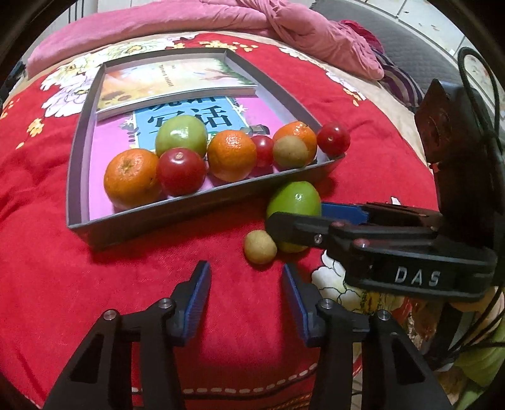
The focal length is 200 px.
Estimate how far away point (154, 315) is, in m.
0.067
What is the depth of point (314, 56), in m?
0.498
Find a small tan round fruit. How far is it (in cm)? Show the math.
Pixel: (260, 249)
Edge pixels: (260, 230), (260, 264)
Size in pixels = 264 − 230 = 34 px
Physical size ≈ 2.3 cm
Depth = focal length × physical size / size in pixels = 200 × 2.3 / 34 = 13.5 cm
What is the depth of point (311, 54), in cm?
49.0
